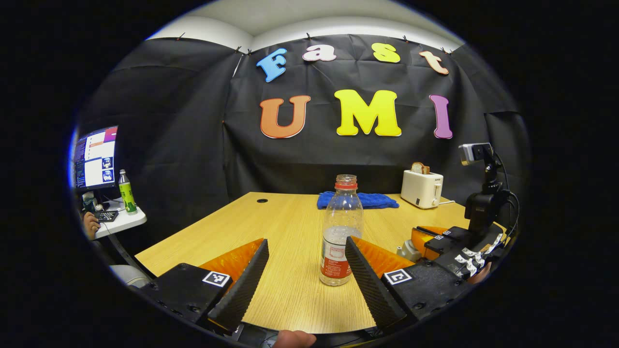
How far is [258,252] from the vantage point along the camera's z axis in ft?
0.358

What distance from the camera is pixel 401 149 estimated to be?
0.660m

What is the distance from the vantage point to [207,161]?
28.66 inches

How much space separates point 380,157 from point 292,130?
468 mm

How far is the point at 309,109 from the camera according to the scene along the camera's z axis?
72.9 cm

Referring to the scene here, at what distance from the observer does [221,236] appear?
13.00 inches

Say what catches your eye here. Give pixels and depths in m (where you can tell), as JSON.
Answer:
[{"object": "wooden table", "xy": [290, 218], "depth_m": 0.486}, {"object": "water bottle", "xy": [341, 232]}, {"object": "small pale knob", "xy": [408, 251], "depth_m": 0.193}]

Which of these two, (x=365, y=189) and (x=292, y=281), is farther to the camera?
(x=365, y=189)

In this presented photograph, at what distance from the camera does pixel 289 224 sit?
17.21 inches

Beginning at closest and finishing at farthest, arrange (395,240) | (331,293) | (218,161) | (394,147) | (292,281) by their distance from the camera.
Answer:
(331,293), (292,281), (395,240), (394,147), (218,161)

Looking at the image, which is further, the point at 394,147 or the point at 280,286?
the point at 394,147

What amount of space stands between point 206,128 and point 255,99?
1.159ft

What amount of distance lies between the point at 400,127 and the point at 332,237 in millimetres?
730

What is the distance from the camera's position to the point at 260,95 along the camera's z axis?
781 millimetres

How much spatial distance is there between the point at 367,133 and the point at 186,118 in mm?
955

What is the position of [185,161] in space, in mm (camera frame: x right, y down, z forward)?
(-637, -98, 611)

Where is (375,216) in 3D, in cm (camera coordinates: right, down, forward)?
(22.8, 14.9, 47.8)

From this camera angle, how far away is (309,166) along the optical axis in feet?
2.465
